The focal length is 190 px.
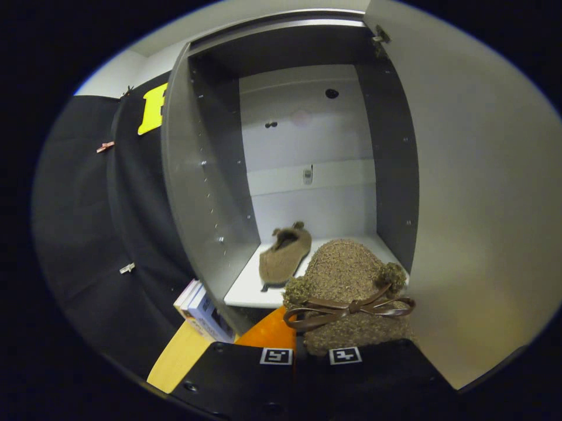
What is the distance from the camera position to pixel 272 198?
54.0 cm

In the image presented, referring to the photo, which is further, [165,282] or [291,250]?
[165,282]

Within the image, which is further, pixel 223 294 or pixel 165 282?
pixel 165 282

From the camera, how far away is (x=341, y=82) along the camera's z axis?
1.330 ft

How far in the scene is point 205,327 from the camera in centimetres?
39.6

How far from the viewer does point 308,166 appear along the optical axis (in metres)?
0.497

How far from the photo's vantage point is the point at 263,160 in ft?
1.686

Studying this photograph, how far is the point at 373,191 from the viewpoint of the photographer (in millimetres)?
479

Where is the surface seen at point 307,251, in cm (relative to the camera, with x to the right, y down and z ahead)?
(6.2, 11.6, 45.8)

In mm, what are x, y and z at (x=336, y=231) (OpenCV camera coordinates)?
(161, 69, 535)

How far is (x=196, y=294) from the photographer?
43.3 cm

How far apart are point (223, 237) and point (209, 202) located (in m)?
0.087

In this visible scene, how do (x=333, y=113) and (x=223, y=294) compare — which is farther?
(x=333, y=113)

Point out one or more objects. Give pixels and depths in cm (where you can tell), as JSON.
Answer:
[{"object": "open shoe cabinet", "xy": [307, 146], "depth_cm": 48.2}, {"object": "pale wooden board", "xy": [178, 356]}, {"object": "fuzzy brown slipper", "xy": [349, 292]}, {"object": "cabinet door", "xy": [489, 204]}]

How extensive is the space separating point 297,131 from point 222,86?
0.847 feet

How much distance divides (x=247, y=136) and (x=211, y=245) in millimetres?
357

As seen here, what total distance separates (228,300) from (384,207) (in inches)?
16.31

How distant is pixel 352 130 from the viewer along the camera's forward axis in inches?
17.48
